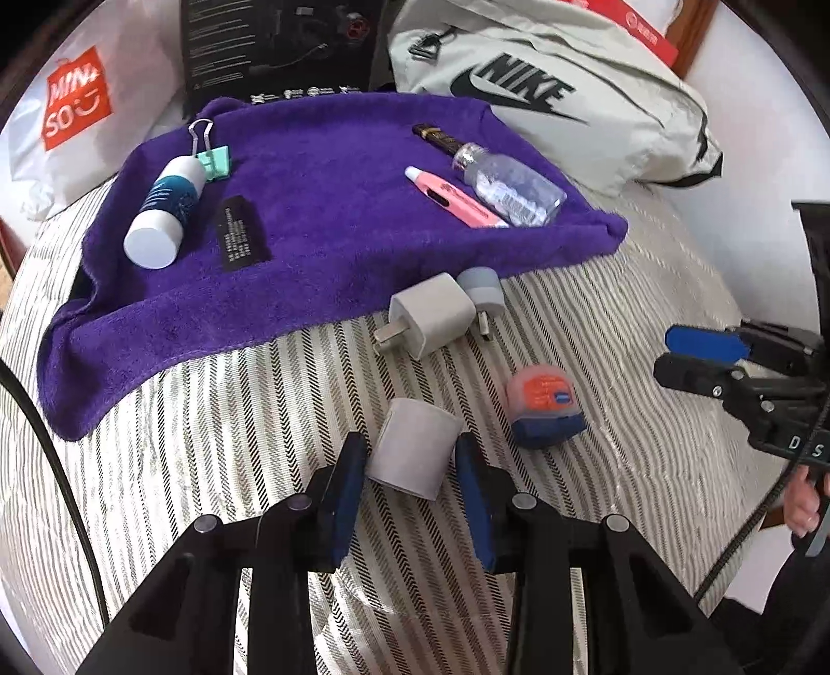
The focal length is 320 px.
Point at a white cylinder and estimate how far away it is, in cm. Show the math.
Position in the image: (410, 455)
Edges: (398, 489), (429, 404)
Size in pixels = √((429 − 398)² + (489 − 404)²) = 90 px
Physical size ≈ 3.1 cm
Depth = focal length × physical size / size in pixels = 320 × 3.1 / 90 = 11.0 cm
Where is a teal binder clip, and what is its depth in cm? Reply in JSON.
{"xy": [214, 160], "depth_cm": 16.7}
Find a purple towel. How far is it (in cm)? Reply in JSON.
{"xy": [353, 233], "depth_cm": 17.0}
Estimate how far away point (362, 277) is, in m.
0.131
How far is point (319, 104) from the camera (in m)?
0.201
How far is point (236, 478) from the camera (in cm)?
11.1
